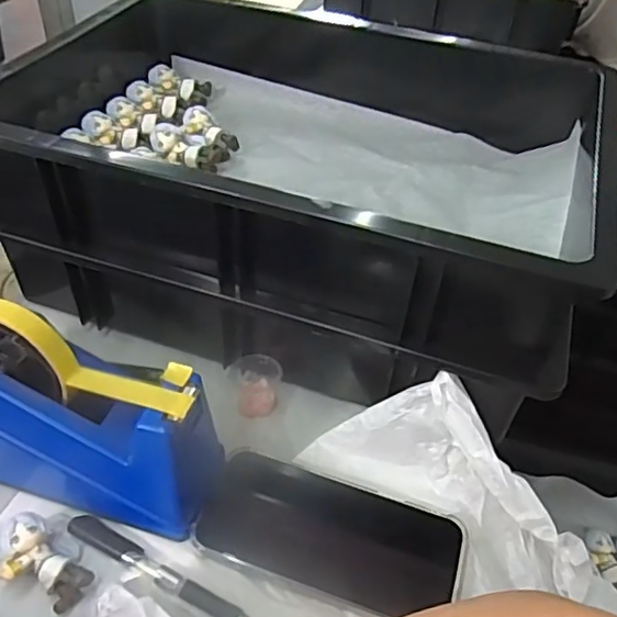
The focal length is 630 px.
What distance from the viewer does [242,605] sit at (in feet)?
1.19

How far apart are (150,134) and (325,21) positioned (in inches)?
8.54

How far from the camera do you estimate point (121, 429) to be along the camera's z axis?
0.36 metres

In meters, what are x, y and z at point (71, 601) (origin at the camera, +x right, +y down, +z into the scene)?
(-0.137, 0.169, 0.358)

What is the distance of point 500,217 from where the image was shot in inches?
19.58

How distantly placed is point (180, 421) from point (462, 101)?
45.3 cm

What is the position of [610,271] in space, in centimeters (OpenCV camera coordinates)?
(16.0, -1.9, 33.8)

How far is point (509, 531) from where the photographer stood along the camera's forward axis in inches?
16.48

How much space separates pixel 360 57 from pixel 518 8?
494 mm

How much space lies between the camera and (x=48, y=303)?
54.6 cm

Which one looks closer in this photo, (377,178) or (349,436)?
(349,436)

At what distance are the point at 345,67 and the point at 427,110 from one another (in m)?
0.09

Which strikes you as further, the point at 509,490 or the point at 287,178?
the point at 287,178

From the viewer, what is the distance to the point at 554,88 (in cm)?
59.9

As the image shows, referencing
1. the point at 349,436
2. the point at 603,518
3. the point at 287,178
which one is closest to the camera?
the point at 349,436

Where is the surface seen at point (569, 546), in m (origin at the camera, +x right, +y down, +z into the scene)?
(0.170, 0.155, 0.407)

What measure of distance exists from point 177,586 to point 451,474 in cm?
19.3

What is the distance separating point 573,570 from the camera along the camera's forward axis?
41.2cm

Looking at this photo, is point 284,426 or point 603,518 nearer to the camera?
point 284,426

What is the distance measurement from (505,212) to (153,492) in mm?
334

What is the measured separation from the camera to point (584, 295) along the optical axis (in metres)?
0.72

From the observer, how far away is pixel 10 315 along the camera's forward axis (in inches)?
13.83

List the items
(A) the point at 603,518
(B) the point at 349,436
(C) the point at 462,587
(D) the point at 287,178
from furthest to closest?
(A) the point at 603,518 → (D) the point at 287,178 → (B) the point at 349,436 → (C) the point at 462,587
